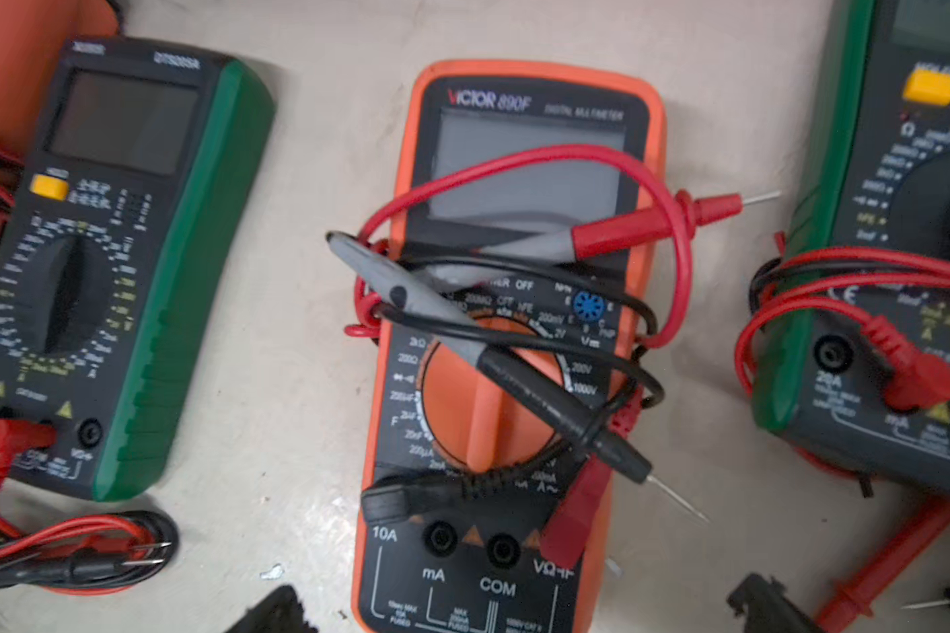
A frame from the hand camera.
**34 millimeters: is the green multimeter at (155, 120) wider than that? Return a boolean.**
True

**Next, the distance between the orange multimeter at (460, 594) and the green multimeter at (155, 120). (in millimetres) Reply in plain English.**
Somewhere around 206 millimeters.

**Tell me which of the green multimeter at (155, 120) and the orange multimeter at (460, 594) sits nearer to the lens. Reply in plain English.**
The orange multimeter is closest.

